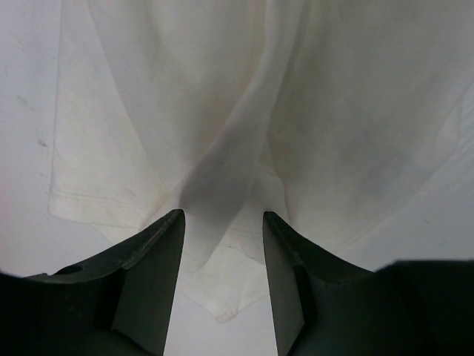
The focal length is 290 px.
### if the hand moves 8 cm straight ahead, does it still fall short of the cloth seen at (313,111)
no

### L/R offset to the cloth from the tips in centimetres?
4.3 cm to the right

